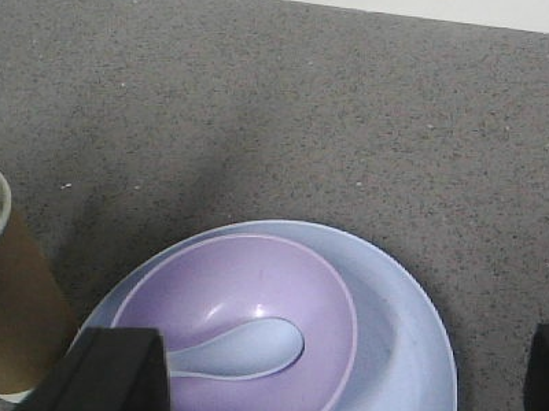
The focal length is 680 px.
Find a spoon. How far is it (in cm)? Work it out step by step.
Position in the image: (258, 348)
Endpoints: (229, 330), (241, 378)
Size in pixels = √((241 − 229)² + (378 − 330)²) = 49 px
True size ≈ 2.9 cm
Depth = focal length × true size ÷ size in pixels = 680 × 2.9 ÷ 49 = 40.2 cm
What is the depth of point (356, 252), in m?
0.428
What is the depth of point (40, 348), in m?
0.379
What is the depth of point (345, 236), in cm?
43.3
